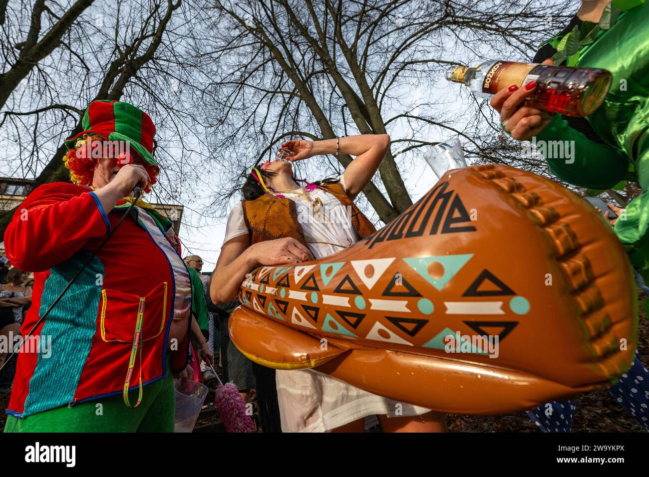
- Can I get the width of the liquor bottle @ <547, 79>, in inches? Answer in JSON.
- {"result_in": 3}
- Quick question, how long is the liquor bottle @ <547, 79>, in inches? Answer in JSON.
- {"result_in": 11}
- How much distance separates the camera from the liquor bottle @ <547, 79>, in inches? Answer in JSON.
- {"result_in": 26}
